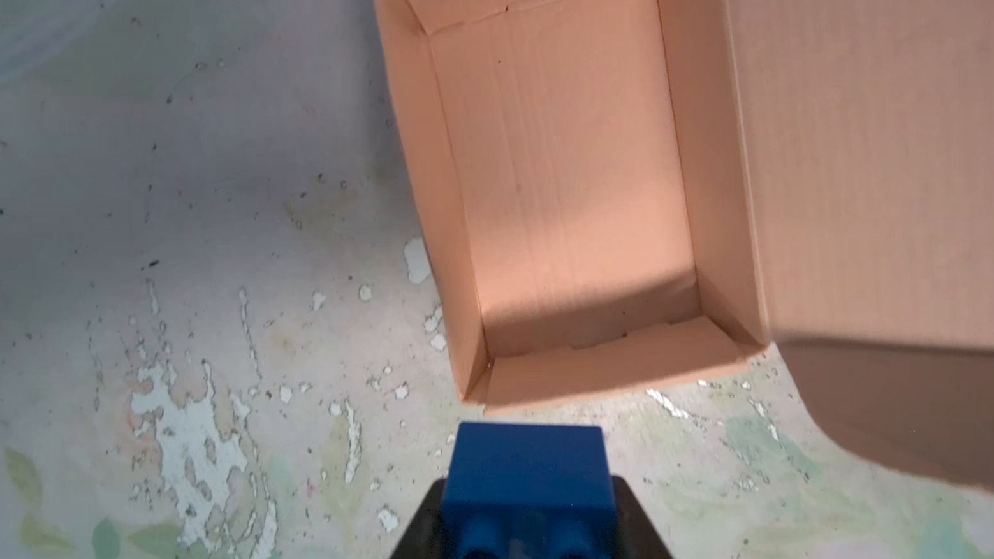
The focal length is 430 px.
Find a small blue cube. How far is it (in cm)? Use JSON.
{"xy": [526, 506], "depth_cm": 7.7}
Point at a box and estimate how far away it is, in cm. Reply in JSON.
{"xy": [790, 118], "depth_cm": 13.9}
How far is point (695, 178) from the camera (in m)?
0.179
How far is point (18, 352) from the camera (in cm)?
21.8
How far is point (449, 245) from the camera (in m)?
0.173
